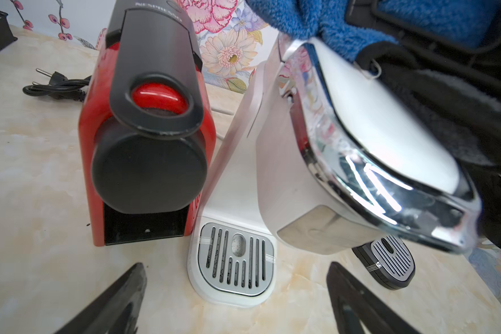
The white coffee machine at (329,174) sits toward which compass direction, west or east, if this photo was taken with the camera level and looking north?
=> east
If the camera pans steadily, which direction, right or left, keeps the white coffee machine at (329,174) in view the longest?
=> right
